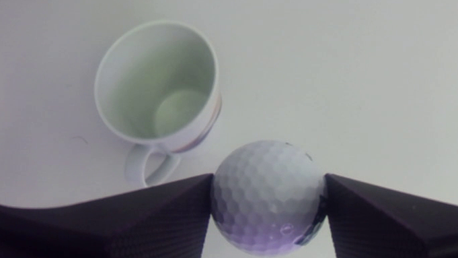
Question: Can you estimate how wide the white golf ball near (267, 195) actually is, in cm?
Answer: 4.9 cm.

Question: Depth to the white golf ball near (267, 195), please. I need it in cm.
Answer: 11.8 cm.

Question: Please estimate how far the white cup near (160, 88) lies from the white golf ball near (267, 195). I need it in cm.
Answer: 16.6 cm.

